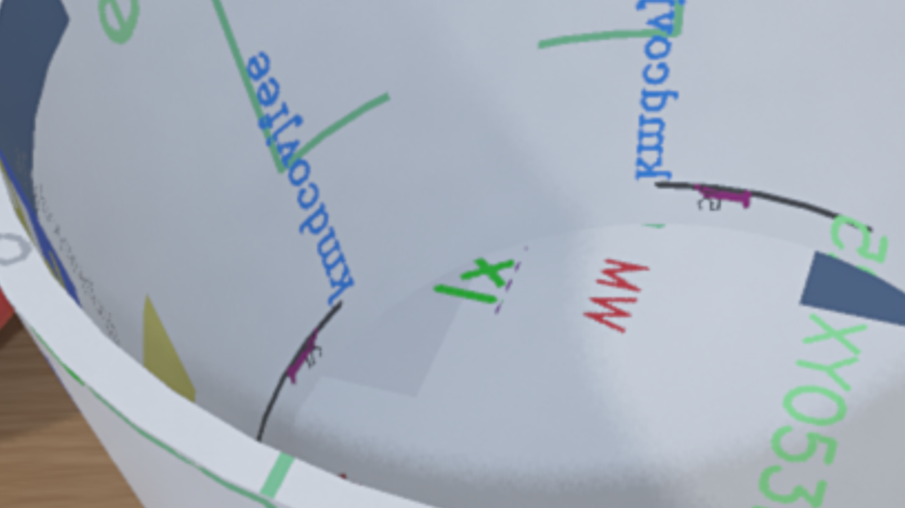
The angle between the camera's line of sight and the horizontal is 45 degrees.
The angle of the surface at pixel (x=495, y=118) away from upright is 10 degrees.
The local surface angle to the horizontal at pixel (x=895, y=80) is 80 degrees.
